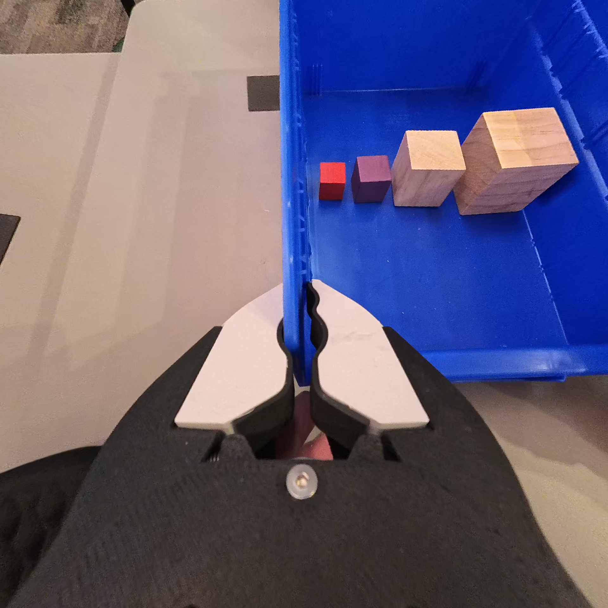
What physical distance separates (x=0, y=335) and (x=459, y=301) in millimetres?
407

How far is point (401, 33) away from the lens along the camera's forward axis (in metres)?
0.216

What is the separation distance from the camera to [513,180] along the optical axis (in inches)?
7.12

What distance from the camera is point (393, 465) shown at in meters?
0.052

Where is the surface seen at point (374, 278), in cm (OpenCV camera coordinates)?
(5.6, -2.0, 20.1)

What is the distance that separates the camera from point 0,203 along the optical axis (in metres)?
0.277

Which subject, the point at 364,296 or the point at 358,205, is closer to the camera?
the point at 364,296

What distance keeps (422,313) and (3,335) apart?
374 millimetres

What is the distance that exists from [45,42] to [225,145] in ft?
6.807

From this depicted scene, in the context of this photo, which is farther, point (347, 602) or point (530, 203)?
point (530, 203)

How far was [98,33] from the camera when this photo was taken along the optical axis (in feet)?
4.445

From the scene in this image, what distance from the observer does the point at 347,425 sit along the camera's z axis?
67 millimetres

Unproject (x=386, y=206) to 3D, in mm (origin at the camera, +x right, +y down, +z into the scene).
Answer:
(71, -84, 219)

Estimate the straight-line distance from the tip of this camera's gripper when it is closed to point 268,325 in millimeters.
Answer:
53

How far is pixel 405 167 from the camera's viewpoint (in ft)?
0.633

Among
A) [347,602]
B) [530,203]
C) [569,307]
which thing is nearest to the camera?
[347,602]

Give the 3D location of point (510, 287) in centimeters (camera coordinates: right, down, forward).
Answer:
(16.0, -1.3, 19.8)

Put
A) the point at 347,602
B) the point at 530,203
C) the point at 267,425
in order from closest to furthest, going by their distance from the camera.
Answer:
the point at 347,602
the point at 267,425
the point at 530,203

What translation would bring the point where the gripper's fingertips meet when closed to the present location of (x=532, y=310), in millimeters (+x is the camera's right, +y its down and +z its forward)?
(172, 15, 50)

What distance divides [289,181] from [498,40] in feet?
0.884

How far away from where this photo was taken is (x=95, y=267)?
0.681 feet

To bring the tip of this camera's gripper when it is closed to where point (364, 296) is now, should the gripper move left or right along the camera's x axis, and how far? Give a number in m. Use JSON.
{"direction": "right", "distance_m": 0.047}

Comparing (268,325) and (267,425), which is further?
(268,325)

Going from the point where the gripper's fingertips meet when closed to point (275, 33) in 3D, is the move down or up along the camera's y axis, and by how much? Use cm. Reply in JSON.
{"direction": "up", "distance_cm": 29.2}

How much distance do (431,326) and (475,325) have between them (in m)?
0.033

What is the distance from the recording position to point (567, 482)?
164 mm

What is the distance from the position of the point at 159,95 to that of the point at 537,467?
1.469 ft
